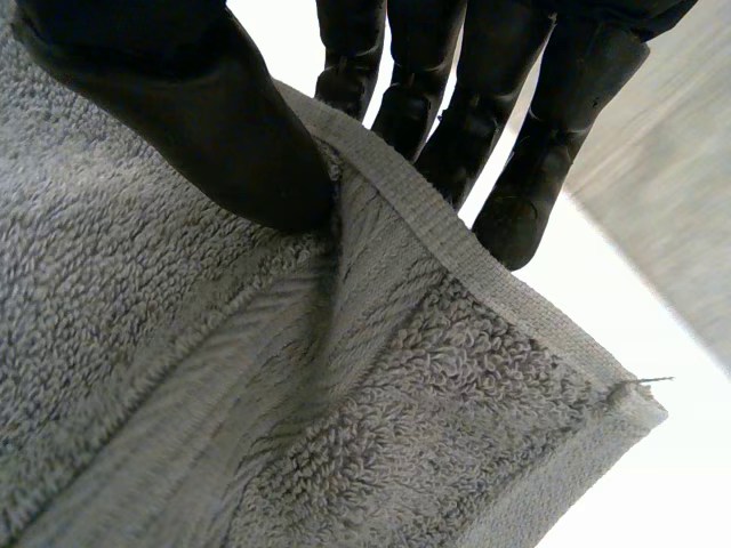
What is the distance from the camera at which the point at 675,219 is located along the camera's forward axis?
0.486 metres

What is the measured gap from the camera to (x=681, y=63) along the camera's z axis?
18.49 inches

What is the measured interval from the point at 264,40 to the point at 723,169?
51.4 cm

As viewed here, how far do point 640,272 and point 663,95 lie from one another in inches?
7.69

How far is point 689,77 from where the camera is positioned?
0.466m

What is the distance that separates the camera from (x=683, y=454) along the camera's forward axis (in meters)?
0.368

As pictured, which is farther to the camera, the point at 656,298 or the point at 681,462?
the point at 656,298

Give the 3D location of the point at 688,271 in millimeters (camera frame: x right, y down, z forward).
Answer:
(354, 1, 483)

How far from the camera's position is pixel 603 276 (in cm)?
49.0

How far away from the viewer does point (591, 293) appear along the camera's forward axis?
464 millimetres

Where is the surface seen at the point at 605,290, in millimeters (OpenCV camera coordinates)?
(260, 22, 477)

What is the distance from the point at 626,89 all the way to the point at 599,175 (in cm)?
9.8

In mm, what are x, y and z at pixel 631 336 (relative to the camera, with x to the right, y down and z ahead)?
(270, 66, 447)

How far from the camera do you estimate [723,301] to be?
46.3 cm

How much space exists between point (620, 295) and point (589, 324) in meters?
0.083

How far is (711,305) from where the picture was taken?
0.471 metres

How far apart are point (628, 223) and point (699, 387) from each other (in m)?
0.191

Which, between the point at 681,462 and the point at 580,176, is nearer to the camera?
the point at 681,462

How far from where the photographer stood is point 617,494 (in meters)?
0.322

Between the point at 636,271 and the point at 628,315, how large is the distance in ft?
0.264
